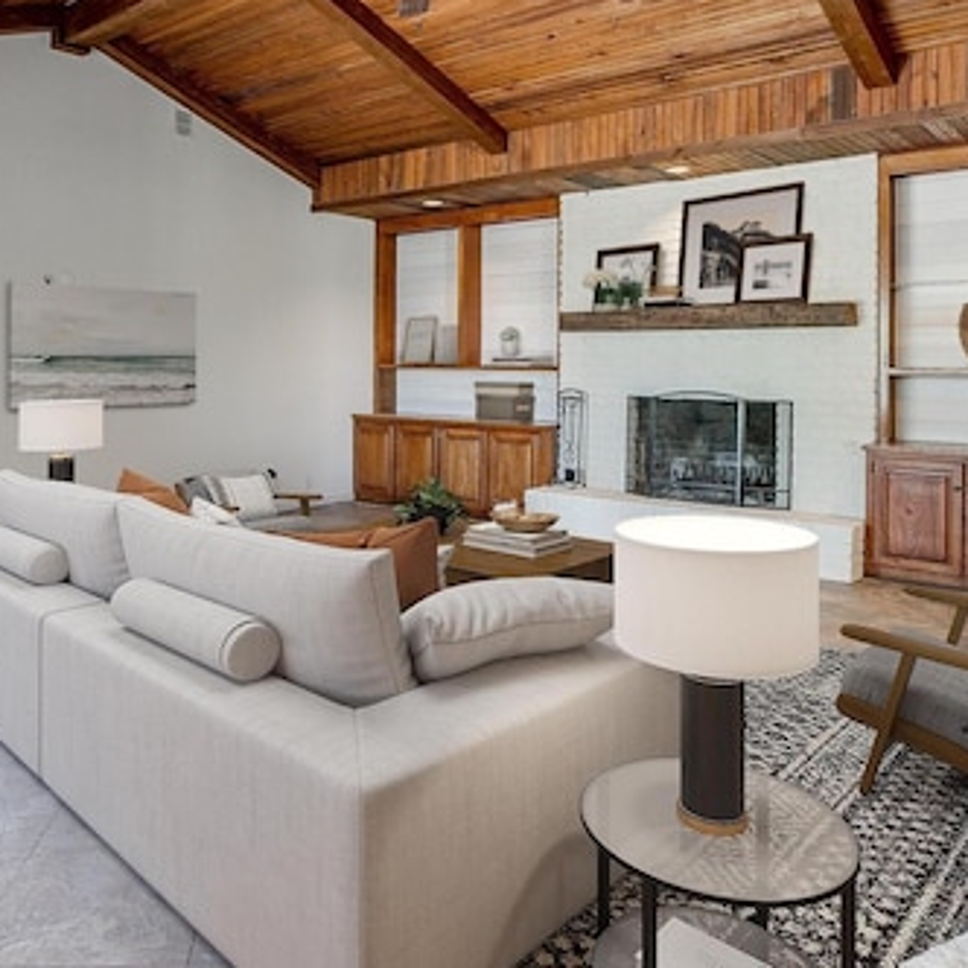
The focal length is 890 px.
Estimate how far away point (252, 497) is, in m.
5.648
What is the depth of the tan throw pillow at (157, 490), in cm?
343.0
